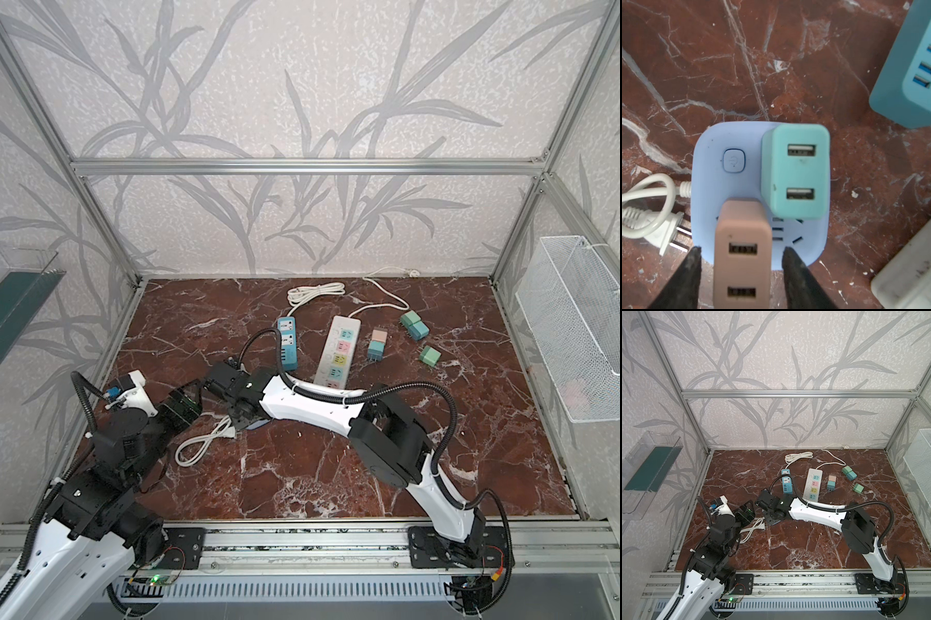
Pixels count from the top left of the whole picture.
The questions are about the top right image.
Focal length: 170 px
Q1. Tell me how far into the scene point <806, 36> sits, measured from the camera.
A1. 16.2 cm.

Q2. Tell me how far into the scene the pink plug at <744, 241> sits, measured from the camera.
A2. 7.5 cm.

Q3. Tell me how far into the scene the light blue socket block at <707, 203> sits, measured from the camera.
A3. 11.4 cm.

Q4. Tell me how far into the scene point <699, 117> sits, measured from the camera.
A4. 14.1 cm.

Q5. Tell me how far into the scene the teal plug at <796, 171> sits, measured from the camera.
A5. 8.0 cm.

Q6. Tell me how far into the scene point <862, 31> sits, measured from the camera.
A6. 17.2 cm.

